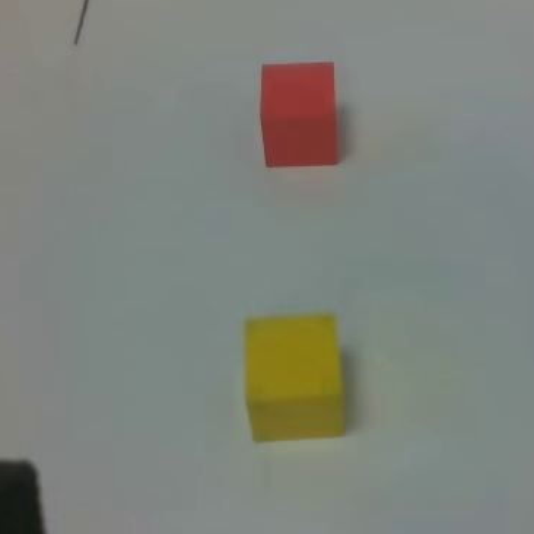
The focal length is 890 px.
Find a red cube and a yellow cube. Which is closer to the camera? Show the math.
Red cube: pixel (299, 113), depth ≈ 46.6 cm
Yellow cube: pixel (295, 375), depth ≈ 37.3 cm
Compare the depths: 37.3 < 46.6
Closer to the camera: yellow cube
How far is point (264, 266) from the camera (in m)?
0.458
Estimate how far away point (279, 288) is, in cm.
44.8
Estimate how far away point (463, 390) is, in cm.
40.6
